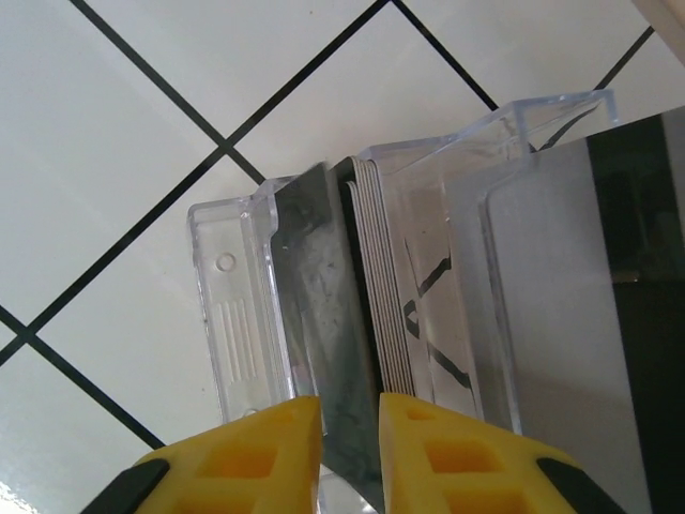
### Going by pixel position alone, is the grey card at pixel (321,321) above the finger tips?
yes

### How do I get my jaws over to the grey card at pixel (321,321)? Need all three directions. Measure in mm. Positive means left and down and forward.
7, -10, 22

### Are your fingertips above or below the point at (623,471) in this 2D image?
above

